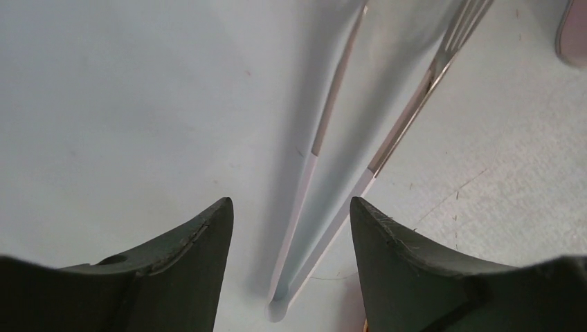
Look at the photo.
### dist the spot at [181, 234] to the spot at [562, 216], in cm?
28.5 cm

### What's the z-distance of the spot at [15, 195] from the camera, in cm?
24.2 cm

### hey which is further back, the spot at [416, 113] or the spot at [181, 234]
The spot at [416, 113]

### Tell me how far it is between the spot at [416, 113] and the spot at [21, 172]. I need it in cm.
31.1 cm

### Camera distance of the spot at [21, 172], in cm?
23.6 cm

### Please tell me the depth of the spot at [440, 196] as seen from the camera. I need it in cm.
23.2 cm

### Estimate, in the real 3D scene, the distance from the spot at [440, 196] to the spot at [425, 178]. I need it in cm.
2.1 cm

